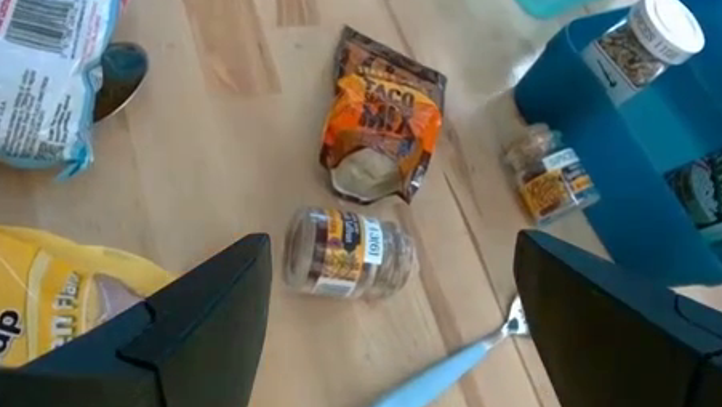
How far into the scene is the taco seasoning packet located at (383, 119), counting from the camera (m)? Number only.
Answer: 0.296
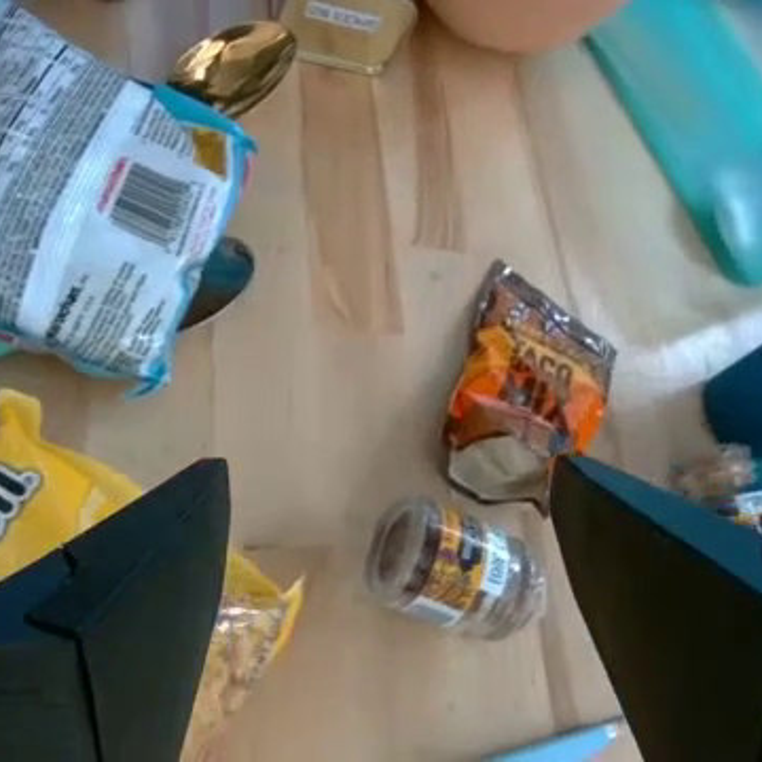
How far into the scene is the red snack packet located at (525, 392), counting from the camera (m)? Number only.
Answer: 0.295
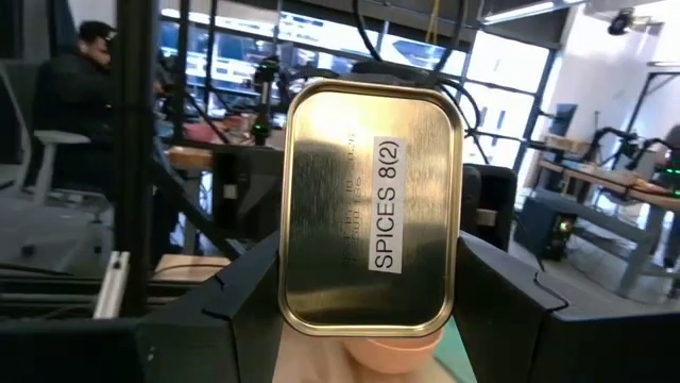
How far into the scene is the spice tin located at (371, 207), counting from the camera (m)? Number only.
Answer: 0.089
